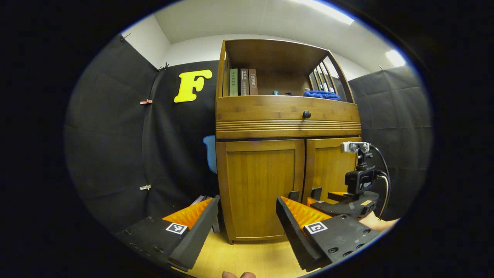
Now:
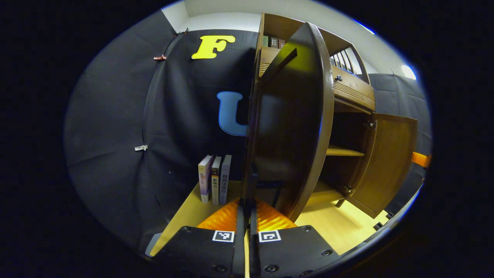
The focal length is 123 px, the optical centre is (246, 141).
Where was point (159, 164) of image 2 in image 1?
[163, 200]
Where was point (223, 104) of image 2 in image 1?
[209, 149]
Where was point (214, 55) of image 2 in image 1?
[194, 96]
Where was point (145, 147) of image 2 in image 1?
[148, 187]
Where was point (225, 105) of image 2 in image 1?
[211, 149]
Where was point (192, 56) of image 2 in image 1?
[174, 99]
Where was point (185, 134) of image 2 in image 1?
[180, 175]
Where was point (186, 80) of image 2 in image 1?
[173, 125]
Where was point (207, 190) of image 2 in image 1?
hidden
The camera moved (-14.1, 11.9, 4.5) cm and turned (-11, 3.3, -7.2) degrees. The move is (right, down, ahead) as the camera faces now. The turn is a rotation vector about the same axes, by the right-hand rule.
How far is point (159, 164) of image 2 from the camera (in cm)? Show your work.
Same point in image 1: (163, 200)
Lens distortion: too large to triangulate
Estimated depth ≈ 71.3 cm
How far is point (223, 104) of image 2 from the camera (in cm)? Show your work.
Same point in image 1: (209, 149)
Lens distortion: too large to triangulate
Estimated depth ≈ 71.5 cm
